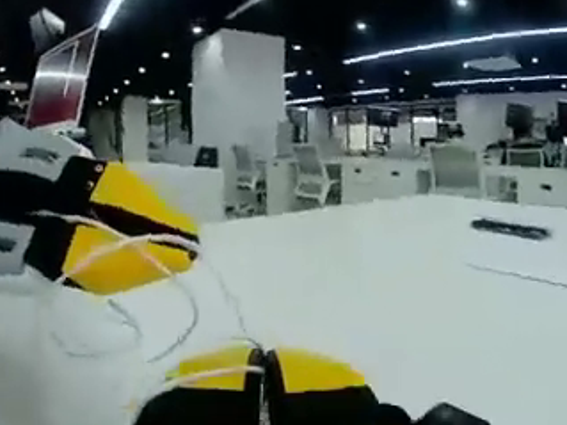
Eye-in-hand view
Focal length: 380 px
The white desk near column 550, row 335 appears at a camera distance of 23 centimetres.
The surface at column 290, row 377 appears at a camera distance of 9 centimetres.
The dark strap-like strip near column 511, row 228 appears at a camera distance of 58 centimetres.
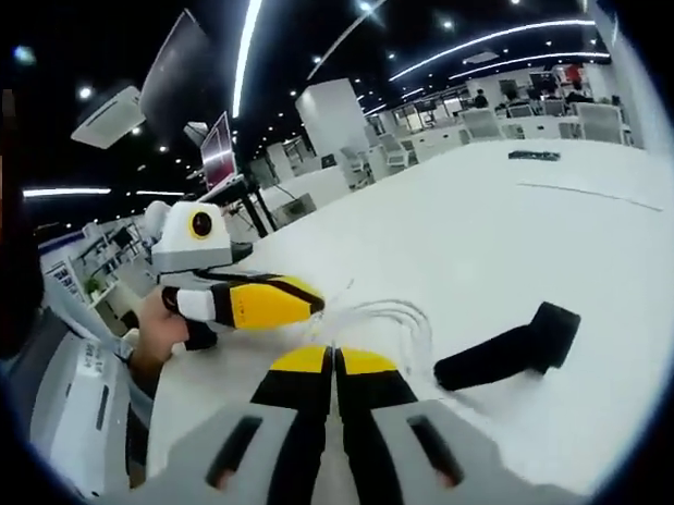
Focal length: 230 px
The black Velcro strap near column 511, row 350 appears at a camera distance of 7 centimetres.
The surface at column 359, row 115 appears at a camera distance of 434 centimetres.
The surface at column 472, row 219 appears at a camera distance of 25 centimetres.
